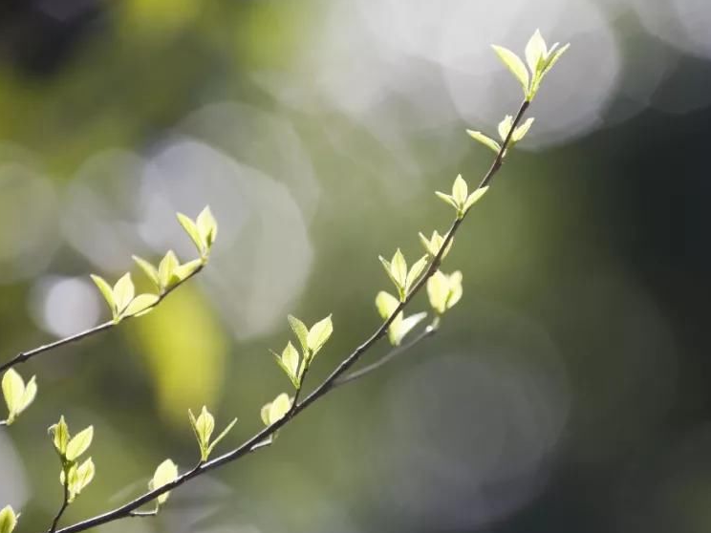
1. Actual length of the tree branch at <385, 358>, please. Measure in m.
About 0.045 m
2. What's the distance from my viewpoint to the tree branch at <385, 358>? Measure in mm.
About 500 mm
